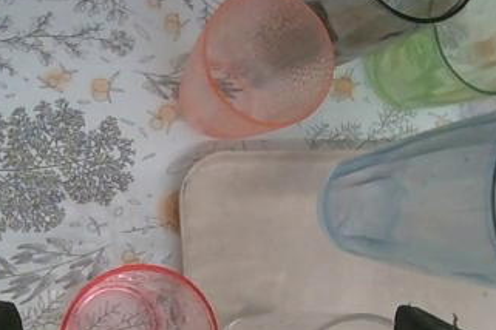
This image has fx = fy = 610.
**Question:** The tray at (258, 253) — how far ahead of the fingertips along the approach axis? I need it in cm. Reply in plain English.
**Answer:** To be level with the tray at (258, 253), the gripper must still advance 18.4 centimeters.

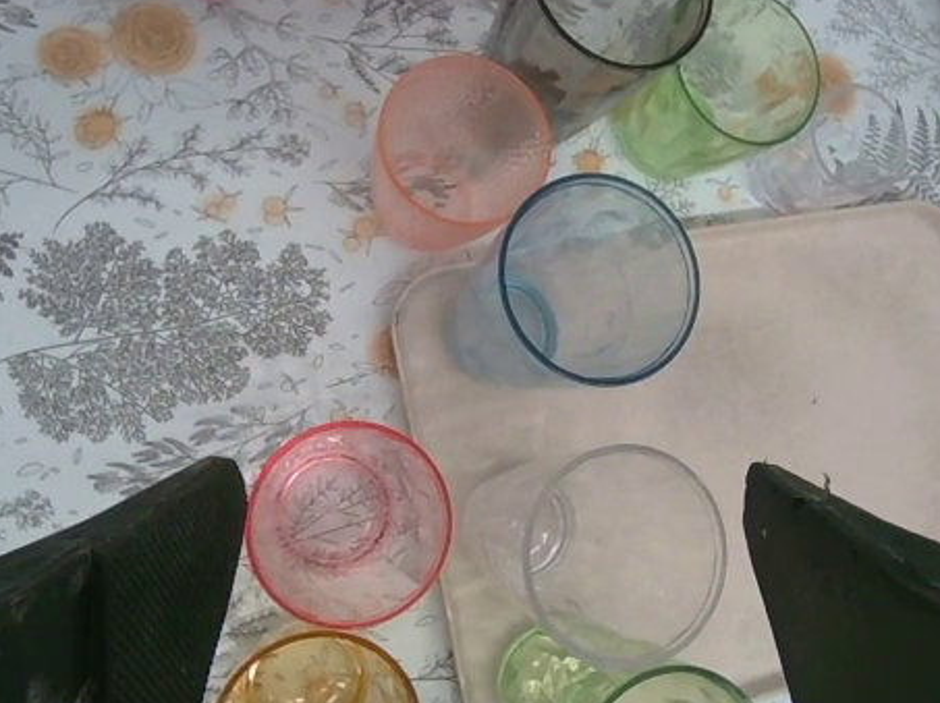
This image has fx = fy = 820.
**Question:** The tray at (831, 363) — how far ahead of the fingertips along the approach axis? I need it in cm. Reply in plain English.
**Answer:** To be level with the tray at (831, 363), the gripper must still advance 24.9 centimeters.

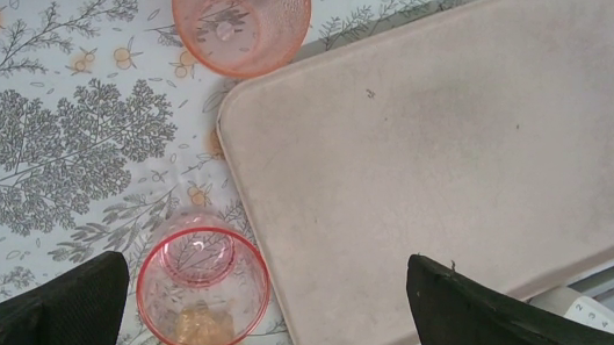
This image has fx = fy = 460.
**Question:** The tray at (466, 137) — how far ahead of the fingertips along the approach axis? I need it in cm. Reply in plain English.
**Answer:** To be level with the tray at (466, 137), the gripper must still advance 21.6 centimeters.

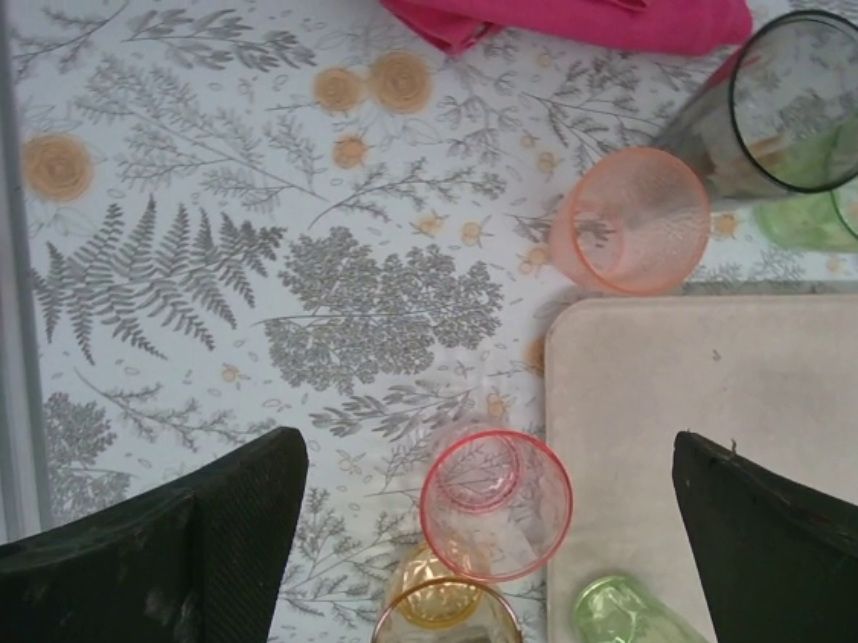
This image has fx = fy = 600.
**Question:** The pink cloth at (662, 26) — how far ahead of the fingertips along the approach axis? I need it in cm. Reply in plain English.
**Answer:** To be level with the pink cloth at (662, 26), the gripper must still advance 32.9 centimeters.

